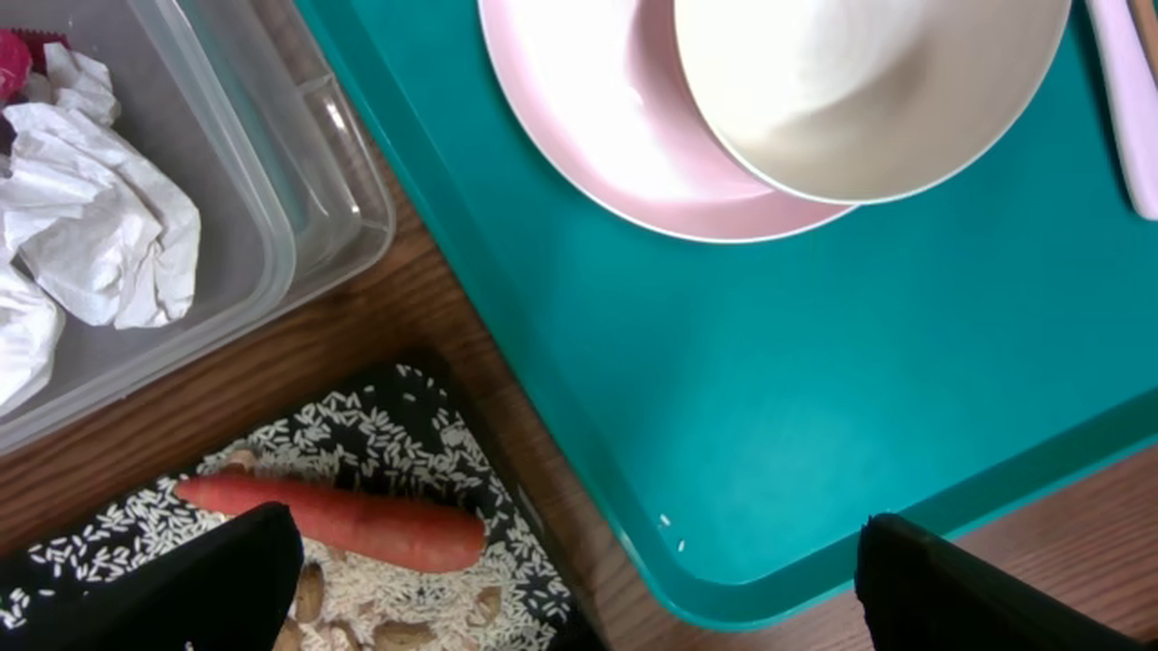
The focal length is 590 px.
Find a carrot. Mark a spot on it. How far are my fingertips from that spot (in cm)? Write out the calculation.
Where the fingertips would meet: pixel (575, 534), depth ≈ 9.5 cm
Carrot: pixel (411, 534), depth ≈ 24.4 cm
Ahead = object depth - fingertip depth = 24.4 - 9.5 = 14.9 cm
Right of the fingertips ≈ -7.0 cm
Down from the fingertips ≈ 5.3 cm
Distance = √(ahead² + right² + down²) = √(14.9² + (-7.0)² + 5.3²) = 17.3 cm
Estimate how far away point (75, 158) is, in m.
0.187
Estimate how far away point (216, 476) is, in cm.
24.9
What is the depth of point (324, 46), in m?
0.208
